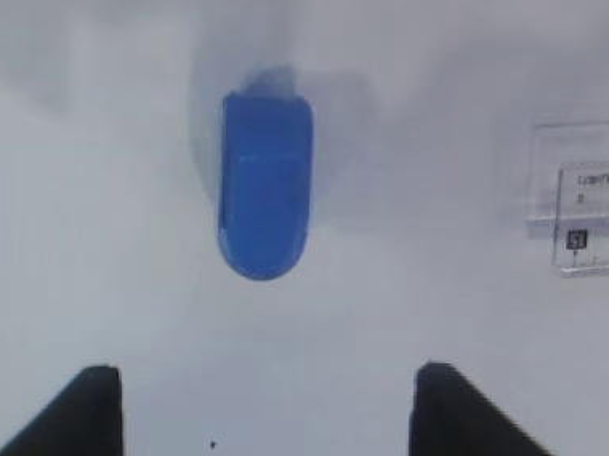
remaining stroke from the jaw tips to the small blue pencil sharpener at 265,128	6 centimetres.
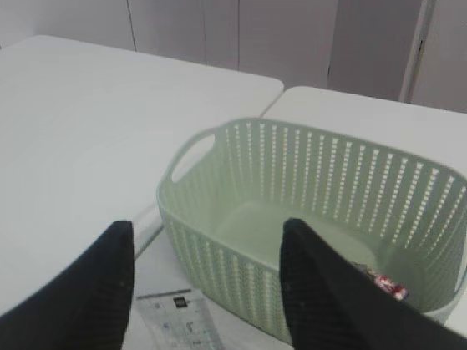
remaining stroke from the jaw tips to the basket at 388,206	21 centimetres.
